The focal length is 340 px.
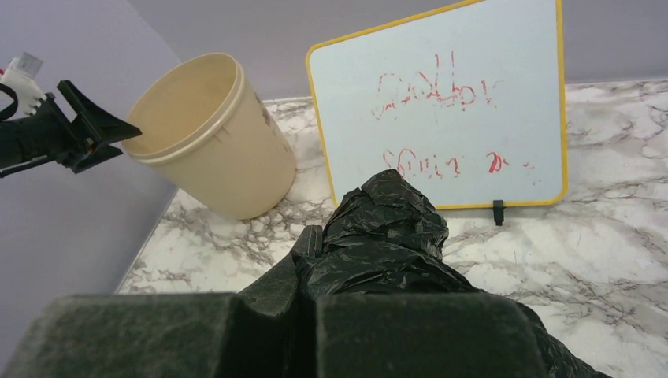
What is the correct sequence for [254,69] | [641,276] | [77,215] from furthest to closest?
[254,69] → [77,215] → [641,276]

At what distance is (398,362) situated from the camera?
0.030m

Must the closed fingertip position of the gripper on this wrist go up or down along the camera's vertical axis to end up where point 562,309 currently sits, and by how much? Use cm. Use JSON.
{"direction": "down", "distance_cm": 13.0}

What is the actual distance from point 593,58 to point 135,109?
2.607 feet

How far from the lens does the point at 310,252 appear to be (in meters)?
0.109

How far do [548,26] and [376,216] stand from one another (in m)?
0.425

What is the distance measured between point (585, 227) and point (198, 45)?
0.864 m

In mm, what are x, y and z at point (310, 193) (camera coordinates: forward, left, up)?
(678, 50, -4)

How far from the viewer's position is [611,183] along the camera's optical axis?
0.479 metres

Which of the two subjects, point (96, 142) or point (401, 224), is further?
point (96, 142)

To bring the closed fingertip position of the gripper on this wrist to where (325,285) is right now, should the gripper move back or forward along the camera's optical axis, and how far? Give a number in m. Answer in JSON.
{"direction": "back", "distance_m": 0.066}

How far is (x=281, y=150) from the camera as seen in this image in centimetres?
65.1

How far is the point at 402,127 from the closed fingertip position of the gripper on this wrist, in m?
0.397

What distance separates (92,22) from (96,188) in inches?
13.66

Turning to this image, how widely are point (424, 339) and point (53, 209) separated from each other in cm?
84.6

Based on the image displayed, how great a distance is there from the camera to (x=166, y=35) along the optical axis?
0.827 m

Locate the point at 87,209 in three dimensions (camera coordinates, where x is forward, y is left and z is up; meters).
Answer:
(0.718, 0.527, -0.038)

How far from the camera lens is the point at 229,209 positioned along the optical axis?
2.118 feet

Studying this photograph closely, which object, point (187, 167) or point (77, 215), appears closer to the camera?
point (187, 167)

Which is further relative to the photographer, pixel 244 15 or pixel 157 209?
pixel 157 209

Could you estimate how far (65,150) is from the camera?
0.482 m

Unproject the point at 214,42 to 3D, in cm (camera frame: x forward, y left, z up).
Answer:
(79.9, 28.5, 34.9)

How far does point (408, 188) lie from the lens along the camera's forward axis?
0.125 metres

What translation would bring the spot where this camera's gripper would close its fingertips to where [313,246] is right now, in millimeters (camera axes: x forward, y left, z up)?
(-34, 2, 0)

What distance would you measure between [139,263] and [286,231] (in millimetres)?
366

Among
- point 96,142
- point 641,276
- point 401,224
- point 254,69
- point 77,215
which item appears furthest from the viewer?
point 254,69

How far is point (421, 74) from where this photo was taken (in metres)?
0.479
